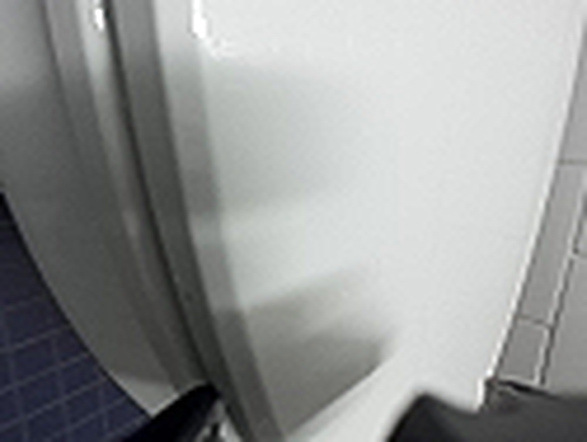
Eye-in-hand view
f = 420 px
Range to the surface at 16,336?
(A) 77.5 cm
(B) 112.5 cm
(C) 53.3 cm
(D) 163.3 cm

C

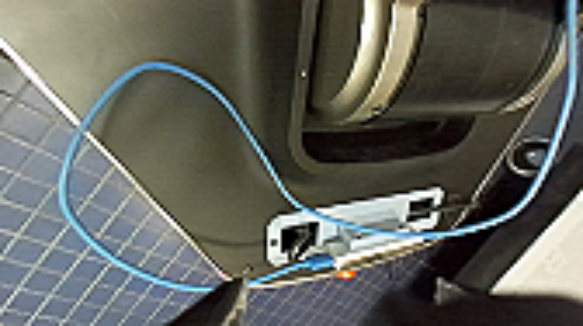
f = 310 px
Range to the surface at 189,15?
(A) 43.5 cm
(B) 20.4 cm
(C) 92.6 cm
(D) 197.0 cm

B

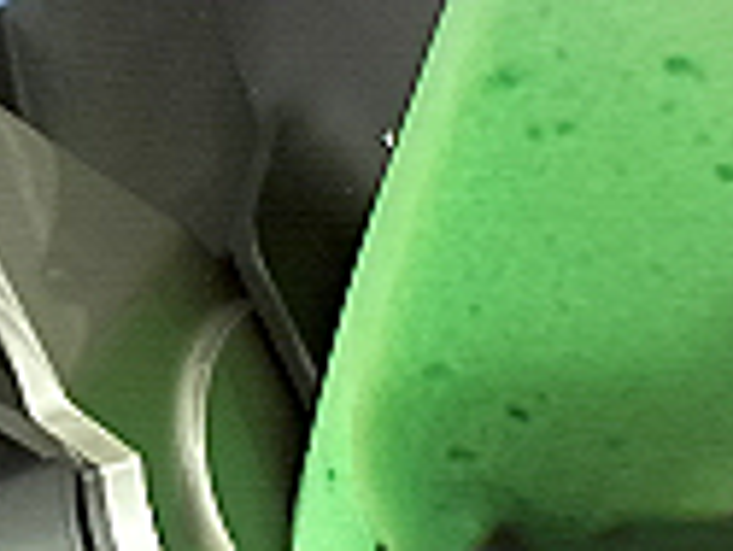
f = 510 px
Range to the surface at 296,436?
(A) 16.4 cm
(B) 3.6 cm
(C) 9.9 cm
(D) 6.0 cm

A

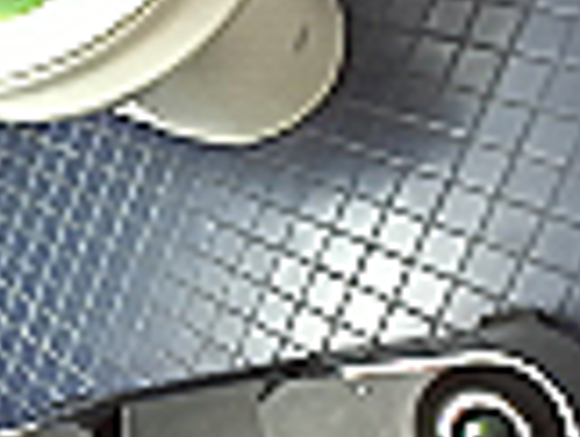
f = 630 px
Range to the surface at 304,89?
(A) 49.7 cm
(B) 30.0 cm
(C) 136.8 cm
(D) 82.5 cm

D

